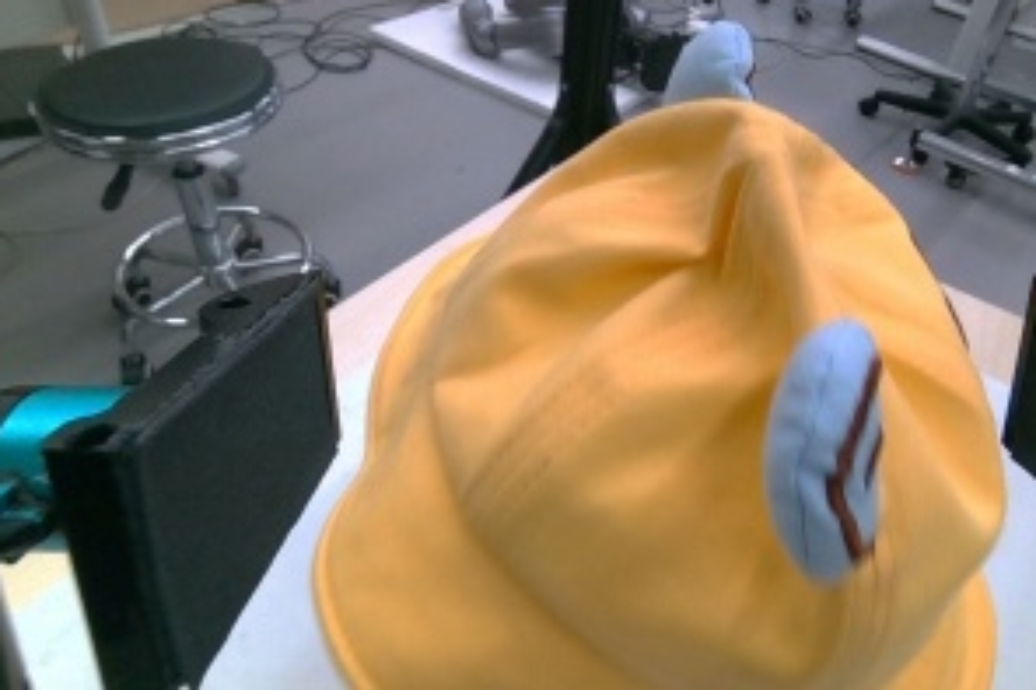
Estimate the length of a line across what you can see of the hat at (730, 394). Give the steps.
Physical size ≈ 17.3 cm
Edges: (372, 394), (985, 394)
Size in the image = 985 − 372 = 613 px
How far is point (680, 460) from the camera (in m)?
0.162
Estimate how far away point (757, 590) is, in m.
0.151
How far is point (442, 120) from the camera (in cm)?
203.9
